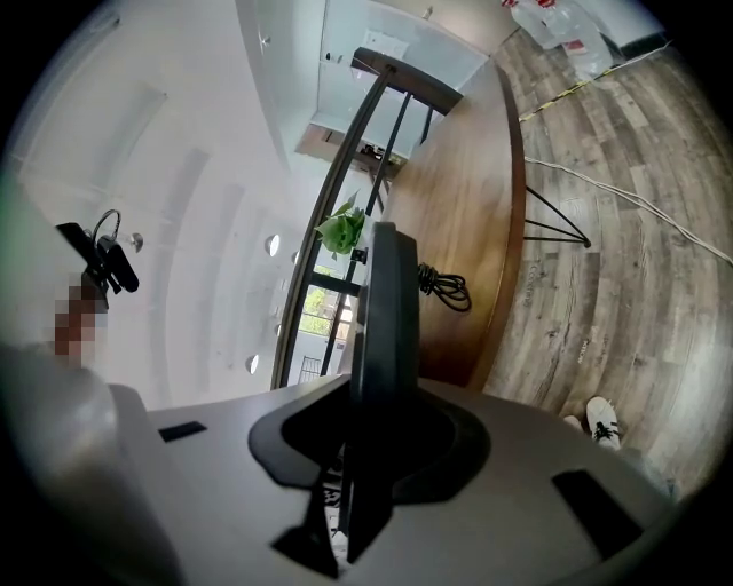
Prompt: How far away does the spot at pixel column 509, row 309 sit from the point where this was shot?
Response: Measured from the camera, the spot at pixel column 509, row 309 is 136 millimetres away.

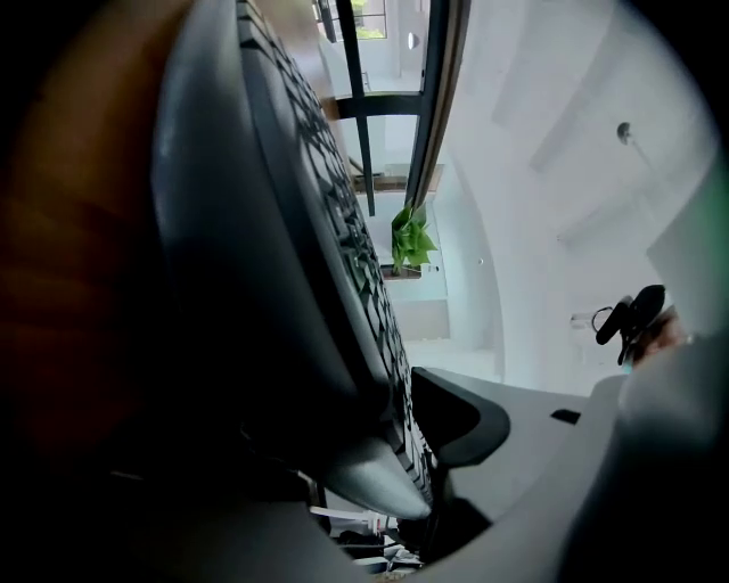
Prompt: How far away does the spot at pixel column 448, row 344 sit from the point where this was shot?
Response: Measured from the camera, the spot at pixel column 448, row 344 is 3264 millimetres away.

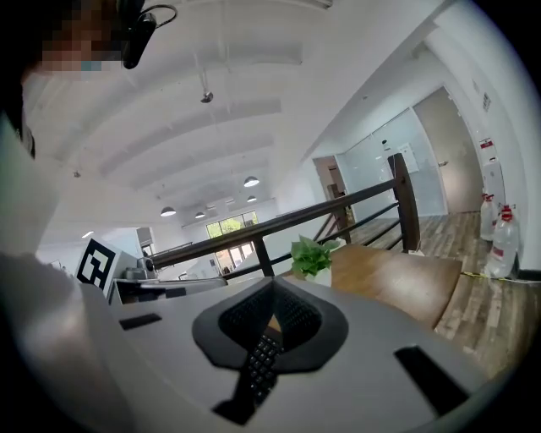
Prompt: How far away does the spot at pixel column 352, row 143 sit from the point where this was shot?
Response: Measured from the camera, the spot at pixel column 352, row 143 is 3113 millimetres away.

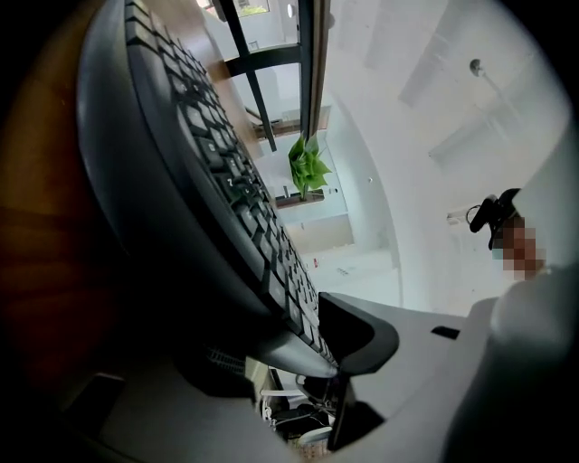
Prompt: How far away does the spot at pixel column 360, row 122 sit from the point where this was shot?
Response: Measured from the camera, the spot at pixel column 360, row 122 is 1884 millimetres away.

